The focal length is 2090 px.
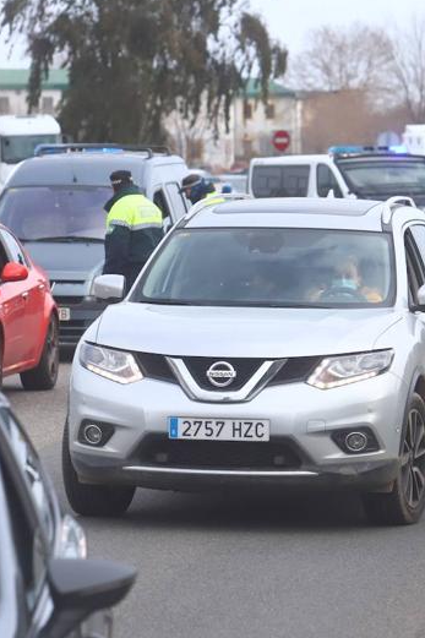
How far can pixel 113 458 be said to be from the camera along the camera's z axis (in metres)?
9.95

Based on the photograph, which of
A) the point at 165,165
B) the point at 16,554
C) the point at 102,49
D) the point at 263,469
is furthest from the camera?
the point at 102,49

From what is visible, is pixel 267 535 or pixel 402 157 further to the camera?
pixel 402 157

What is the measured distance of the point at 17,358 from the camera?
16.2m

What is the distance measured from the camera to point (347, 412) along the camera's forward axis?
32.2ft

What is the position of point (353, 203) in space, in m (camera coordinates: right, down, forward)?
(0.80, -0.65, 11.85)

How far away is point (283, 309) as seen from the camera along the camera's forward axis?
10605 mm

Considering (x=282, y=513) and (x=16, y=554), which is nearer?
(x=16, y=554)

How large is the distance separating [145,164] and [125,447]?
12.3 m

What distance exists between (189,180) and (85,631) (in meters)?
18.5

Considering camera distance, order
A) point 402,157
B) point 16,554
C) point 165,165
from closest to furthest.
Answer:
point 16,554, point 165,165, point 402,157

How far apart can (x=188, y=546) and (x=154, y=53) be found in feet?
178

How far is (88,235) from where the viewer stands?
21318 mm

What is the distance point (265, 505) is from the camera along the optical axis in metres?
11.0

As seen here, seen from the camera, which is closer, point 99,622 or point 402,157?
point 99,622

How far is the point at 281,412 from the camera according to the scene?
974 cm

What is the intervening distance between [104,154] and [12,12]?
136 feet

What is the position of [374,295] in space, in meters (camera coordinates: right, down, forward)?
(0.84, -0.12, 10.84)

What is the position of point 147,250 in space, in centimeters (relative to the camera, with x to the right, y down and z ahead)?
(-60, -63, 1931)

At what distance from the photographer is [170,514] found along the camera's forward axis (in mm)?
10611

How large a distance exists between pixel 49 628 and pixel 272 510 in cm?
677

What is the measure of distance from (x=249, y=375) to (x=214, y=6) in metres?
54.9

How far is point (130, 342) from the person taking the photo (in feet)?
33.3
